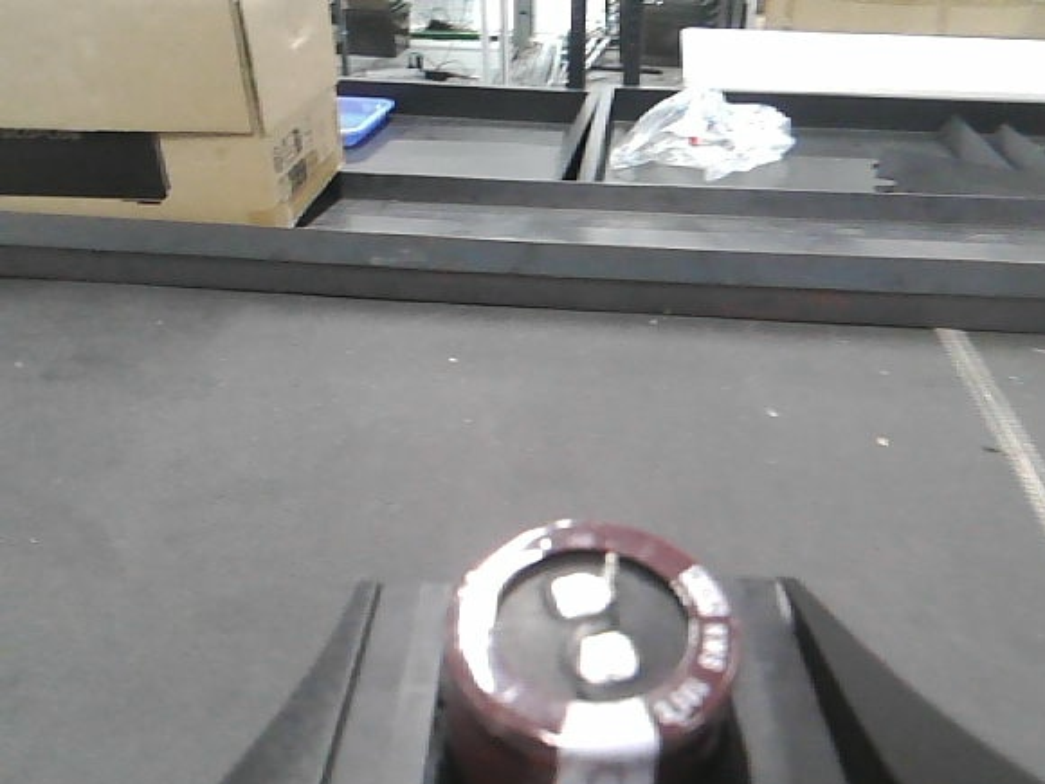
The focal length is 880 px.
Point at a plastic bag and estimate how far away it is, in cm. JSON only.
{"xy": [694, 130], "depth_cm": 134.2}
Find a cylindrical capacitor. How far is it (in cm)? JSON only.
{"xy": [590, 658], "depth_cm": 9.1}
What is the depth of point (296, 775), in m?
0.082
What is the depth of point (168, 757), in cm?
49.2
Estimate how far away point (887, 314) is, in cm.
89.1
